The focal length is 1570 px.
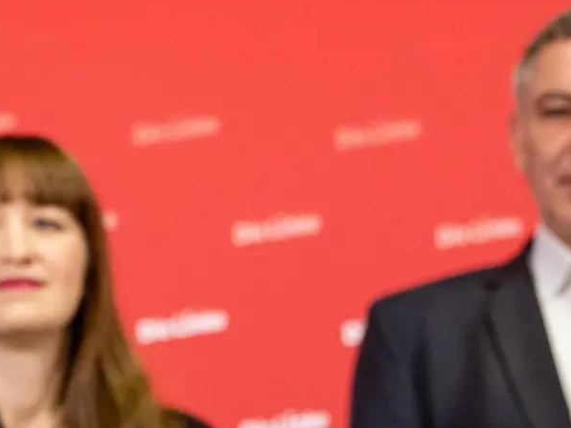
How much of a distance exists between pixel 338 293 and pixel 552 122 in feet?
1.76

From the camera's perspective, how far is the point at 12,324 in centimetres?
291

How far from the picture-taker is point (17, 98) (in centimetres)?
326

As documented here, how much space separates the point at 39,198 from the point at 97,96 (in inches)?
14.5

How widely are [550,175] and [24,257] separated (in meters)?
0.98

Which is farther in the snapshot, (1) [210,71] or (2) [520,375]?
(1) [210,71]

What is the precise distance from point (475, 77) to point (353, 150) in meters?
0.29

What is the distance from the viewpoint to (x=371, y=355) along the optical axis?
9.25ft

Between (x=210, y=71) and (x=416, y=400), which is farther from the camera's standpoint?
(x=210, y=71)

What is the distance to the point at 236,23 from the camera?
3.26 meters

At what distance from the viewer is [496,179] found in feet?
10.4

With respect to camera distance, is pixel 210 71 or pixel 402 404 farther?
pixel 210 71

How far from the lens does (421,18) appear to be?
10.7 ft

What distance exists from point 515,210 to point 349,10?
533 millimetres

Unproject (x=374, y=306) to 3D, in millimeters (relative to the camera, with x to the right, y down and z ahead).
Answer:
(158, 166, 2857)

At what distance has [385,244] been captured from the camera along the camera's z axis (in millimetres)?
3158

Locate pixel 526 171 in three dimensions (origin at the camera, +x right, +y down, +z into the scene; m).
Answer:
(0.45, -0.08, 3.00)

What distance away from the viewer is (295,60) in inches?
128

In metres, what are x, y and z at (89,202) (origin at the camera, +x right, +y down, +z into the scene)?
(-0.38, -0.02, 3.03)

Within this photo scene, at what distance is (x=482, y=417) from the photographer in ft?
8.91

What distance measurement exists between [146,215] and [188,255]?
12 centimetres
